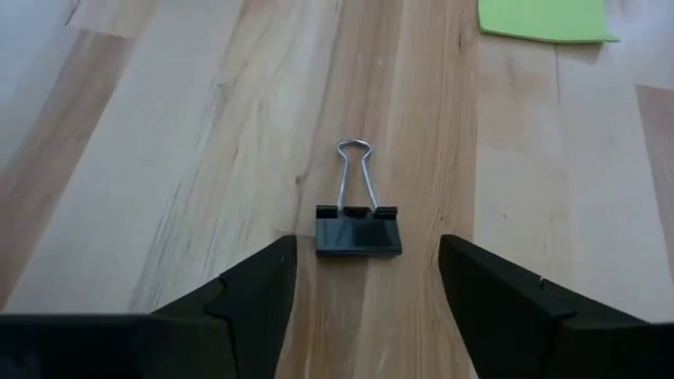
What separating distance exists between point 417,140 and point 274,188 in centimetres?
7.2

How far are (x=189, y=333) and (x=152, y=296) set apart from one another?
102 millimetres

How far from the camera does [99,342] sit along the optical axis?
0.034 meters

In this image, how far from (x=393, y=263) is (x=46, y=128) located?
0.166 m

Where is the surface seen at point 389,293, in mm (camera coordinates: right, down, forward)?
(20, 40, 137)

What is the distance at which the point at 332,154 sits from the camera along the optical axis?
0.158 metres

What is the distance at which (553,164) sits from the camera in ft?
0.540

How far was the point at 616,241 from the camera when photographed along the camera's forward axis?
15.2cm

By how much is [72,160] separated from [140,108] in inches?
1.44

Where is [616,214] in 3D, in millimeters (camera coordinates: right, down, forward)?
(129, 10, 157)

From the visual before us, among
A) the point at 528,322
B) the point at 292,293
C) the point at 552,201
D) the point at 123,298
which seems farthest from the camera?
the point at 552,201

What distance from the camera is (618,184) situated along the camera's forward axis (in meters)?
0.163

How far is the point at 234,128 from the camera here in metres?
0.160

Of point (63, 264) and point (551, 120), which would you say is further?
point (551, 120)

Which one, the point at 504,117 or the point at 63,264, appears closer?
the point at 63,264

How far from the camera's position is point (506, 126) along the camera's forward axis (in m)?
0.171

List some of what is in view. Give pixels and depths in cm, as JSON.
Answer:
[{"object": "black binder clip", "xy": [358, 232], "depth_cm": 13.5}]

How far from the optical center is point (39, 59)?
166mm
